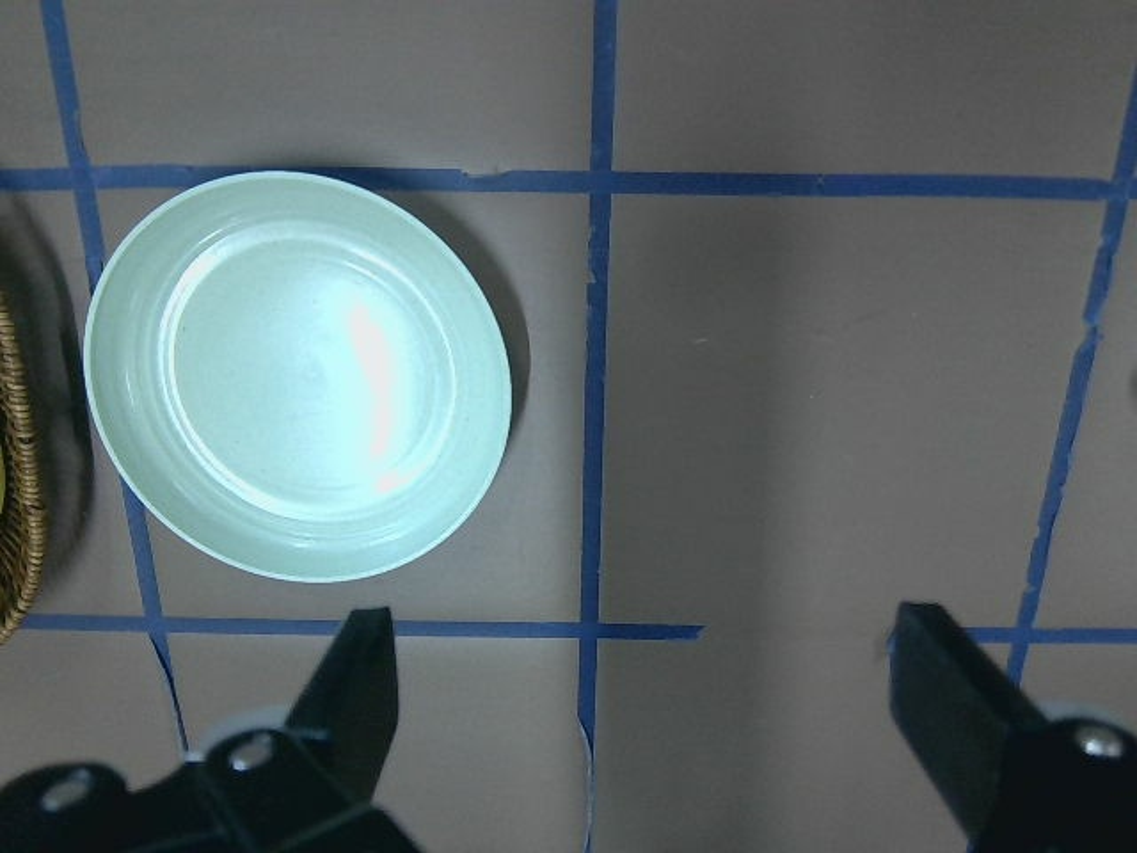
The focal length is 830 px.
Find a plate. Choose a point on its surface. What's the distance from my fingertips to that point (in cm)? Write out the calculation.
Where the fingertips would meet: at (642, 625), depth ≈ 15.9 cm
Plate: at (294, 350), depth ≈ 39.9 cm
Forward = object depth - fingertip depth = 39.9 - 15.9 = 24.0 cm
Right of the fingertips ≈ -15.0 cm
Down from the fingertips ≈ -7.4 cm
Straight-line distance = √(forward² + right² + down²) = √(24.0² + (-15.0)² + (-7.4)²) = 29.3 cm
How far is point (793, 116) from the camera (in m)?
0.369
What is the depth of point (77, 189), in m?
0.381
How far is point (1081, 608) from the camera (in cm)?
45.1
